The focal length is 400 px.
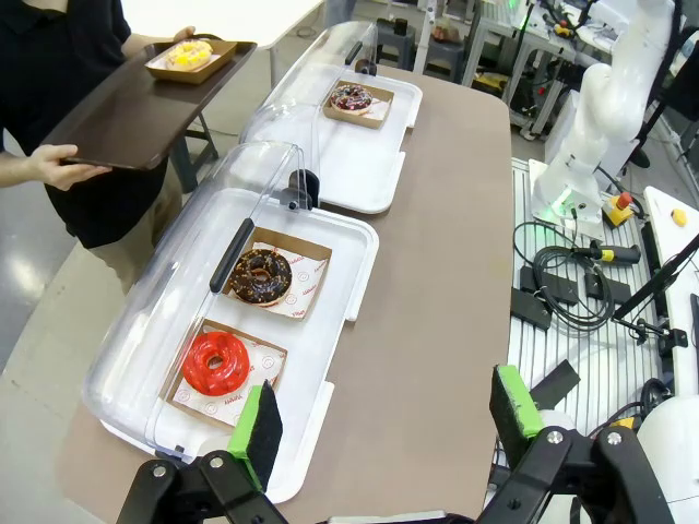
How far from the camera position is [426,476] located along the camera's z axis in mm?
477

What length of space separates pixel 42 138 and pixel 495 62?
301.8 centimetres

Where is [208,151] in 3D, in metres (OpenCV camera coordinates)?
(-0.750, -0.622, 1.971)

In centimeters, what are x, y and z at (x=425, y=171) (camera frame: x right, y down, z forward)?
(15.7, -19.5, 78.3)

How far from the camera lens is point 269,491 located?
1.416ft

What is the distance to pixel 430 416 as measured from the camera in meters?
0.524

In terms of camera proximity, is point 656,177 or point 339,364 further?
point 656,177

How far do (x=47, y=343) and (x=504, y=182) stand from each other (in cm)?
179.9

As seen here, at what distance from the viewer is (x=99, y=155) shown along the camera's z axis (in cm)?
48.0

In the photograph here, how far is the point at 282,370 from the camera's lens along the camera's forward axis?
52.9 centimetres

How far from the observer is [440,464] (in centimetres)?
48.8

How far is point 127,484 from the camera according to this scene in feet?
1.370

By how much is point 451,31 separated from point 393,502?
8.710 feet

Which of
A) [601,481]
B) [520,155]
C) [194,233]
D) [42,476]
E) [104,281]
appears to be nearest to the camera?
[601,481]

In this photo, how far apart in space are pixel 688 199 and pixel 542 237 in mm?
2676

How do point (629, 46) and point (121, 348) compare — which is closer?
point (121, 348)

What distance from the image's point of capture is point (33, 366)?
1.274m

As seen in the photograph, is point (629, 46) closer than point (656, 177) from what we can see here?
Yes

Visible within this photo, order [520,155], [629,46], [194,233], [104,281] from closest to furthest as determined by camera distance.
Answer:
[194,233], [629,46], [104,281], [520,155]

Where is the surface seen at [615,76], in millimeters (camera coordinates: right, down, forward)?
(547, -390, 612)

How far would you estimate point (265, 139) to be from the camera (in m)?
0.559

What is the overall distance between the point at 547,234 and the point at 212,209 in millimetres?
812

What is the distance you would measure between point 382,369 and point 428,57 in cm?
247.8
